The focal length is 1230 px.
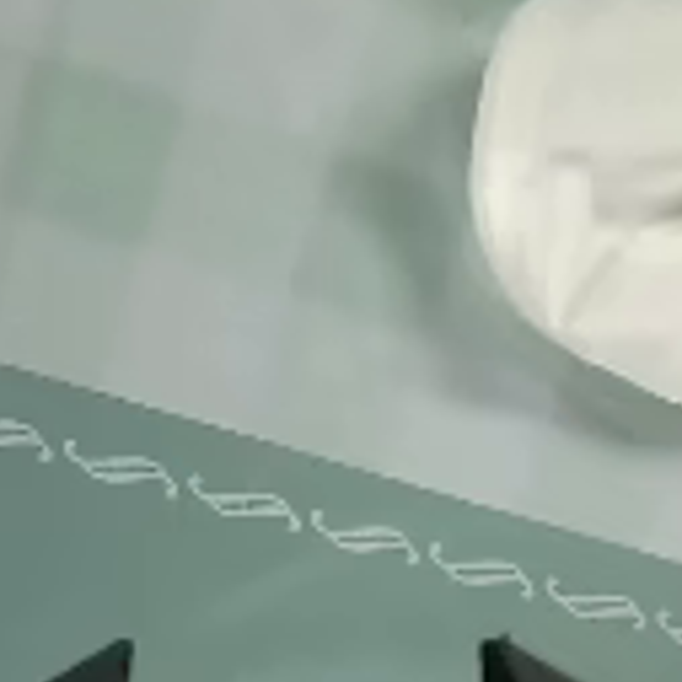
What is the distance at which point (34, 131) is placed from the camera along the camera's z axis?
0.325m

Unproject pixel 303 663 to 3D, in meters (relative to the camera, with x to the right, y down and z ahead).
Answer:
(-0.011, 0.096, 0.360)

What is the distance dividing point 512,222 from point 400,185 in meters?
0.033

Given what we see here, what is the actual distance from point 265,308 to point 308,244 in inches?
0.84

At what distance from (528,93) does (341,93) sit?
5.1 cm

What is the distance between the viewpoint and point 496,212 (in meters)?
0.343

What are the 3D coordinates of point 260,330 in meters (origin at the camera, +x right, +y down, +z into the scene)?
(-0.022, -0.003, 0.342)

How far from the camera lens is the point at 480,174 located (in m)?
0.341

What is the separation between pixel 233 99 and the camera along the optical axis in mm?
329

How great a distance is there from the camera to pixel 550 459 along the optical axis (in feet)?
1.176

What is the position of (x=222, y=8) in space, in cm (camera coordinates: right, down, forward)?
(-3.1, -8.6, 32.5)

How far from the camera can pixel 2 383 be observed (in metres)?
0.336

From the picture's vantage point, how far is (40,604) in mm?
349

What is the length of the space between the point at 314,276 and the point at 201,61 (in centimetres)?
6.4

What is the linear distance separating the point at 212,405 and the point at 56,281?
0.179ft

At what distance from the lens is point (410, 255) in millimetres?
342

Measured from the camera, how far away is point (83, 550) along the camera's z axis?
13.68 inches

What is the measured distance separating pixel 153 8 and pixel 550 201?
4.65 inches
